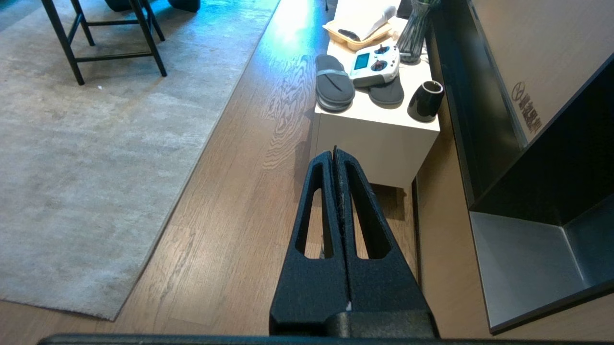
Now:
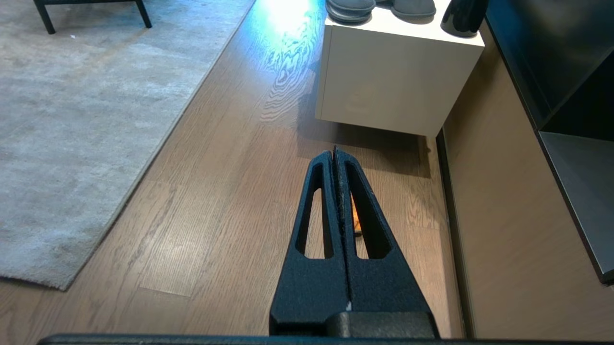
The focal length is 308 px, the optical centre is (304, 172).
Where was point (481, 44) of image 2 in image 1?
[437, 128]
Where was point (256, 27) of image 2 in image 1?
[258, 73]
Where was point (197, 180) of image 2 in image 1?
[212, 225]
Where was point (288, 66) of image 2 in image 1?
[286, 113]
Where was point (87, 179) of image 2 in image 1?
[122, 225]
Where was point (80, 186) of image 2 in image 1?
[117, 232]
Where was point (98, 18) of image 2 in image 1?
[119, 67]
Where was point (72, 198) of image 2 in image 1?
[112, 242]
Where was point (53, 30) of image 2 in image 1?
[83, 81]
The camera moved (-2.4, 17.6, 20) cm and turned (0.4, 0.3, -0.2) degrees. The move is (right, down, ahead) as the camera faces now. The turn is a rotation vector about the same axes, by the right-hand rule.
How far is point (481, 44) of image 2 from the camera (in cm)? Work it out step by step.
Same point in image 1: (437, 128)
Lens distortion: small
With the camera's turn undone = (437, 128) rotated by (-0.4, -0.3, 0.2) degrees = (435, 131)
Shift in y = 131 - 44 = 87 px
Pixels from centre = 131 - 172 = -41 px
Depth = (focal length * move down - pixels from centre * move ahead) / shift = (308 * 17.6 - (-41) * 20) / 87 = (5420.8 - (-820)) / 87 = 6240.8 / 87 = 71.7 cm
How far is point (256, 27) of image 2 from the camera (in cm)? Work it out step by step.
Same point in image 1: (258, 73)
Lens distortion: small
With the camera's turn undone = (258, 73) rotated by (-0.4, -0.3, 0.2) degrees = (257, 75)
Shift in y = 75 - 27 = 48 px
Pixels from centre = 75 - 172 = -97 px
Depth = (focal length * move down - pixels from centre * move ahead) / shift = (308 * 17.6 - (-97) * 20) / 48 = (5420.8 - (-1940)) / 48 = 7360.8 / 48 = 153.3 cm
